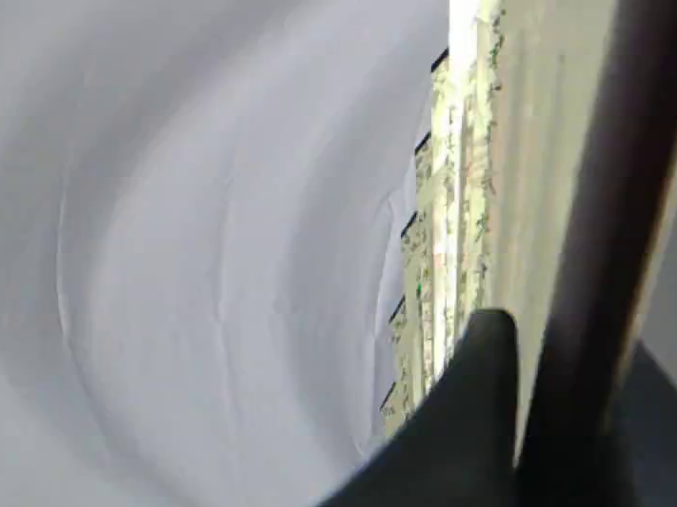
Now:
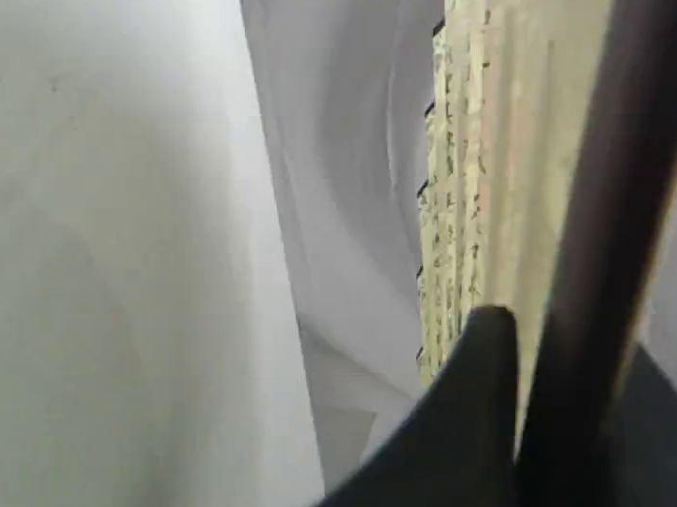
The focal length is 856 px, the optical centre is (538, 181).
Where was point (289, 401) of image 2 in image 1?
out of view
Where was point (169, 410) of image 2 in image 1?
out of view
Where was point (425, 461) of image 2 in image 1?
on the gripper
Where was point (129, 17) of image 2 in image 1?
out of view
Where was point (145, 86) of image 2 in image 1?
out of view
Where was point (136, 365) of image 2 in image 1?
out of view
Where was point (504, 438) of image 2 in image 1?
on the gripper
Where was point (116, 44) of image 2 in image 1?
out of view
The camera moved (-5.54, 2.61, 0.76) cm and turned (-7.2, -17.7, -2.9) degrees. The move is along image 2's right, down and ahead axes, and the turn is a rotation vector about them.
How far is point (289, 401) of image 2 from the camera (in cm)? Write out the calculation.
Same point in image 1: out of view, so can't triangulate
Estimated depth ≈ 67.6 cm
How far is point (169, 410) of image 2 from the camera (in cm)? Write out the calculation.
Same point in image 1: out of view, so can't triangulate
Estimated depth ≈ 45.2 cm
